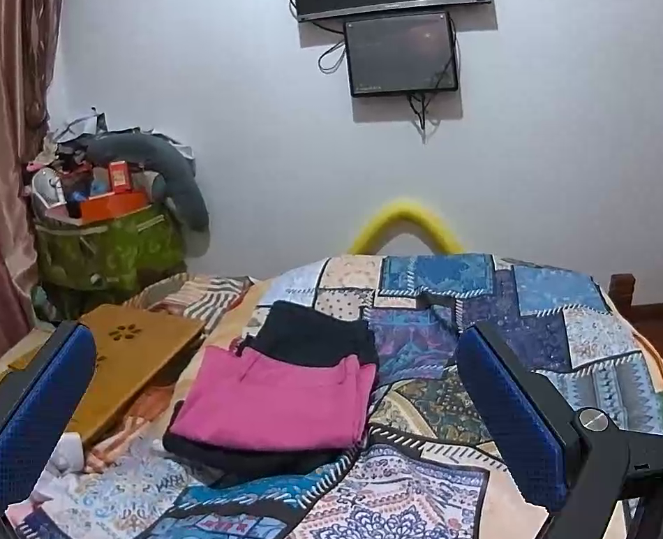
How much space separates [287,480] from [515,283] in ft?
2.000

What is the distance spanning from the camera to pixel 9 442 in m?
0.068

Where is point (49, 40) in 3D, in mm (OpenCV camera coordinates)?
(-1424, -1142, 1626)

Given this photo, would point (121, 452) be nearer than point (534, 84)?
Yes

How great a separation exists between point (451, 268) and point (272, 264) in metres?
1.081

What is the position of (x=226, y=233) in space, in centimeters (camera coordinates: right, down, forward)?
(-47.2, -15.9, 190.5)

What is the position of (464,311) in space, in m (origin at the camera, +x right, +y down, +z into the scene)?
(0.260, 0.087, 0.818)

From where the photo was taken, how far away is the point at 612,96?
1.287 metres

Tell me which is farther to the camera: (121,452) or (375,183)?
(375,183)

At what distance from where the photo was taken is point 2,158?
1472 mm

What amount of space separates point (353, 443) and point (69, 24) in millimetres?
2388

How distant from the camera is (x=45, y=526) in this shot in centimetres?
37.9

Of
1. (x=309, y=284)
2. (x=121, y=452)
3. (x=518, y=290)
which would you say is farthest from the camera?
(x=309, y=284)

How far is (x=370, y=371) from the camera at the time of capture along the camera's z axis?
0.582 m

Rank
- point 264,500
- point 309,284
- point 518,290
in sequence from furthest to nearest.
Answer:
point 309,284, point 518,290, point 264,500

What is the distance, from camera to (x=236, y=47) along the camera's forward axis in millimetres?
1573

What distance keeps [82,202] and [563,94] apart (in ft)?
6.226

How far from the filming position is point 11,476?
6.7 cm

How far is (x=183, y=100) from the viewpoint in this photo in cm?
171.9

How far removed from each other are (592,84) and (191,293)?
1576 millimetres

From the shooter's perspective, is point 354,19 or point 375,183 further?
point 375,183

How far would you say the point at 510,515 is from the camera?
38.3 centimetres

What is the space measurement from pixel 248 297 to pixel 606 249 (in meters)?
1.421
